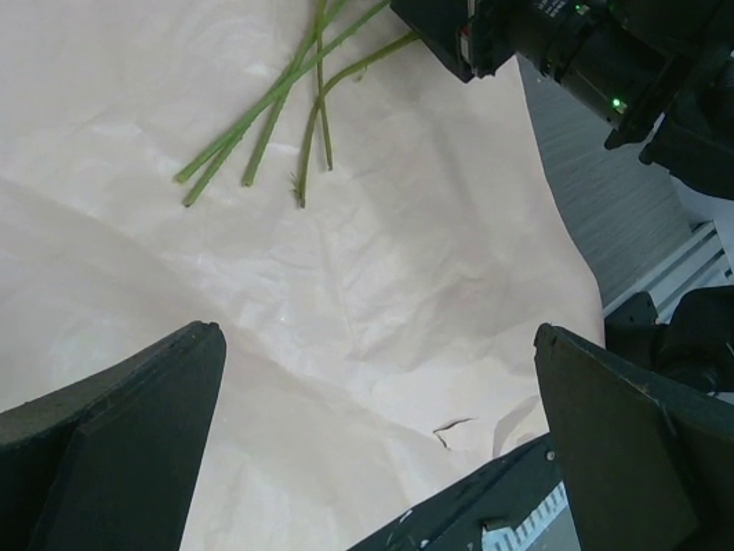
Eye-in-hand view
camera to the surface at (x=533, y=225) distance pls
51.8 cm
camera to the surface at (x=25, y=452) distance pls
7.0 cm
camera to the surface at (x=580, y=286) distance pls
53.7 cm
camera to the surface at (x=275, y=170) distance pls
38.7 cm
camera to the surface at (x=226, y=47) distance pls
38.3 cm
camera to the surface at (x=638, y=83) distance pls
29.6 cm
